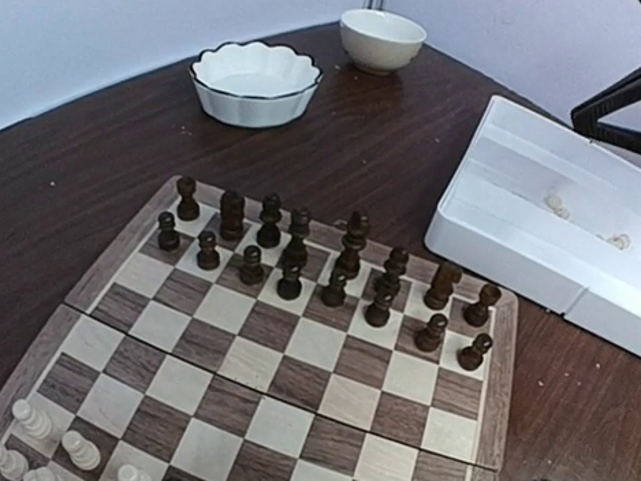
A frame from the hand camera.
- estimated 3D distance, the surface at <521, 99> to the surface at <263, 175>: 44.7 cm
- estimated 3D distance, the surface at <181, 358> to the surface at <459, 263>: 22.9 cm
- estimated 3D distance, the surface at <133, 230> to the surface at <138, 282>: 4.9 cm
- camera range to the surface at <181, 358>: 25.3 cm
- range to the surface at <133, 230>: 31.6 cm
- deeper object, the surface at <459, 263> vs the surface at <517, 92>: The surface at <517, 92>
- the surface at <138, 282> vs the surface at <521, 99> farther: The surface at <521, 99>
